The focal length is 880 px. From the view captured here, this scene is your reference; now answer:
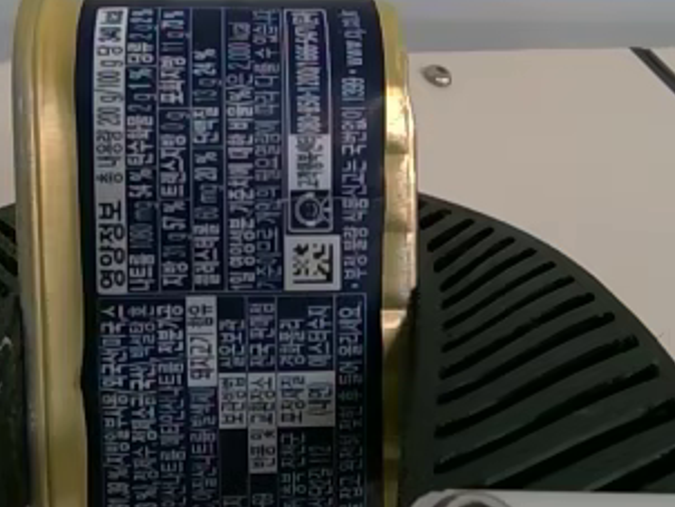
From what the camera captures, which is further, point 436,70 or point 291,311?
point 436,70

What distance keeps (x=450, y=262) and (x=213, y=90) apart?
1.51 inches

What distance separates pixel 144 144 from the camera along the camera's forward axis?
9.9 cm

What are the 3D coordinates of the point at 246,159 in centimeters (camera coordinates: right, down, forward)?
(-1.1, -1.1, 10.1)

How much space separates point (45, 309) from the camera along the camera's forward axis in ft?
0.328

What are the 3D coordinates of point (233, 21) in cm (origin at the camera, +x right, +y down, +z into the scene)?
(-1.2, -2.8, 10.2)

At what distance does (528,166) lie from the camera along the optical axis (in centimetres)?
35.0

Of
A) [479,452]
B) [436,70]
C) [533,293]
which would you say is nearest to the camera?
[479,452]

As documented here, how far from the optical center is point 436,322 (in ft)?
0.341

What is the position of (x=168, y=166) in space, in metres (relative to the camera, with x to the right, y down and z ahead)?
(-0.020, -0.010, 0.100)

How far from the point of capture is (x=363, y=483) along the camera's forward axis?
108 millimetres

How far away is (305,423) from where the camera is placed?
0.347 feet

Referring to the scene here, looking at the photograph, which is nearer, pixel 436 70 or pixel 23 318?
pixel 23 318

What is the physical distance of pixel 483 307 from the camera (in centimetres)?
10.7

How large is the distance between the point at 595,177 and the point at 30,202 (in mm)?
301

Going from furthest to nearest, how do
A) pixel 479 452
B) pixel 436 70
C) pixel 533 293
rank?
pixel 436 70, pixel 533 293, pixel 479 452

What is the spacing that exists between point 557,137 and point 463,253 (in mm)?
269

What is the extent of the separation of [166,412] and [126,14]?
0.047 metres

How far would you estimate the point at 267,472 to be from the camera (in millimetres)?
106

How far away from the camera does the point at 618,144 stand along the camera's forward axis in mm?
382

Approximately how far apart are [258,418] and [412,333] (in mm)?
21

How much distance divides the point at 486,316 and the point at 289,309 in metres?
0.023

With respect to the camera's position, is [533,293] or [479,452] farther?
[533,293]
